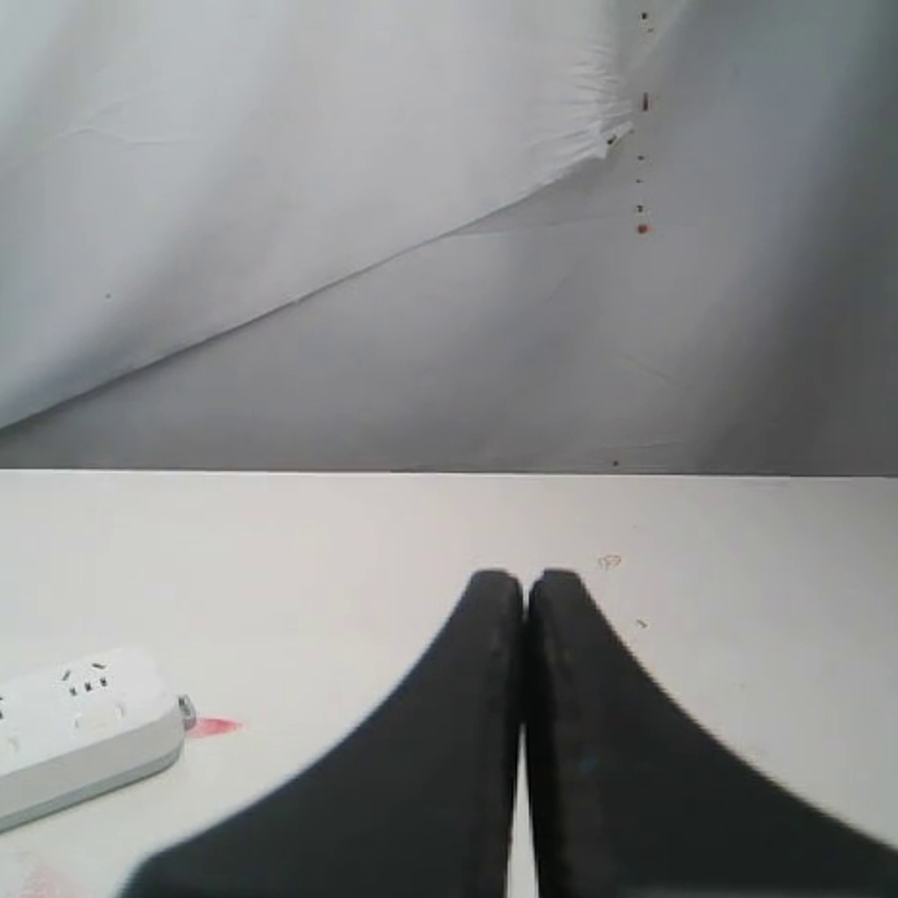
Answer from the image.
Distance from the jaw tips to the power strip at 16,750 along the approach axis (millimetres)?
223 millimetres
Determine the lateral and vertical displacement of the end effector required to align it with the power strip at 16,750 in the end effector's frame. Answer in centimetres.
left: 20.2 centimetres, then down: 19.0 centimetres
